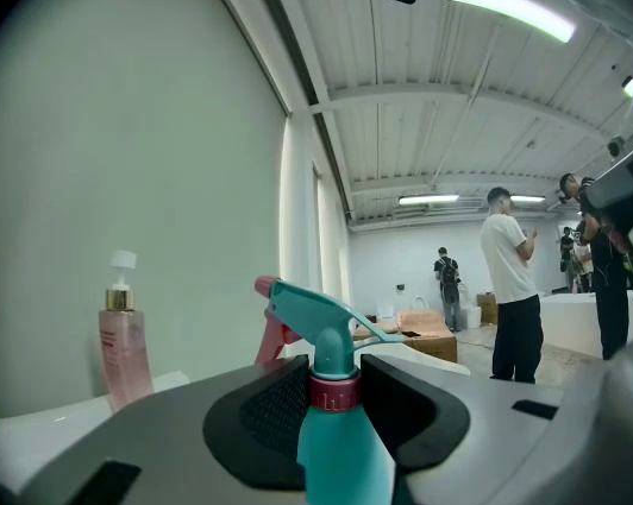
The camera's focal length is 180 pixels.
### Find the distance between the spot at pixel <407, 342> and the spot at pixel <384, 191>. [meters]
It's about 2.58 metres.

### Is the spot at pixel <384, 191> in front of the spot at pixel <483, 353>, as seen from the camera? True or false?
false

### I'm trying to figure out if the spot at pixel <407, 342> or the spot at pixel <462, 207> is closer to the camera. Which?
The spot at pixel <407, 342>, by the look of it.

